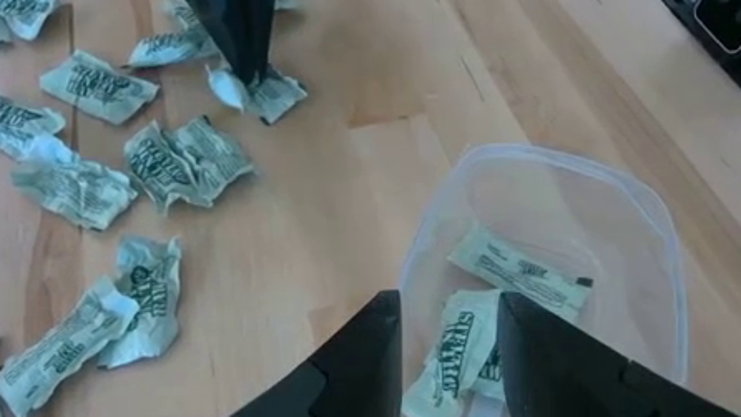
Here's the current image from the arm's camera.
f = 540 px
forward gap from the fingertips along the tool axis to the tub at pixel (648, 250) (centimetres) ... 13.7
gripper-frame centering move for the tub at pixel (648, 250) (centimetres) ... right 10.5, down 4.4
